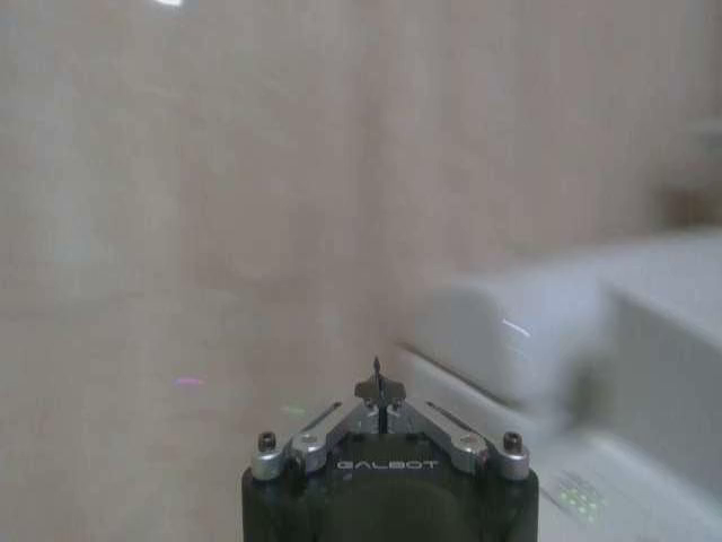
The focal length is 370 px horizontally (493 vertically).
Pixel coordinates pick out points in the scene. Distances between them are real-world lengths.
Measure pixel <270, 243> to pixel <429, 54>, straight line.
about 24.1cm
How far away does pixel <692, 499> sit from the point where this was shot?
about 18.2cm
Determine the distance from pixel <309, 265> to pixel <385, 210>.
about 9.9cm
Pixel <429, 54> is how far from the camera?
about 40.7cm
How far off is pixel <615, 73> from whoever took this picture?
about 59.5cm
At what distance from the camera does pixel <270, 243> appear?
about 32.4cm
